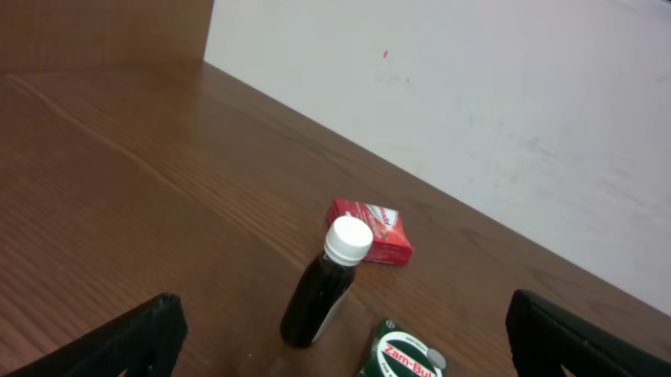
Question: camera-relative depth of the red box at (392, 249) versus the dark bottle: closer or farther?
(a) closer (b) farther
Answer: (b)

Question: The dark bottle narrower than 1.7 cm?
(a) No (b) Yes
Answer: (a)

Question: At a 4 cm opening, is the white cap at (348, 242) narrow enough for the gripper fingers?
(a) Yes (b) No
Answer: (a)

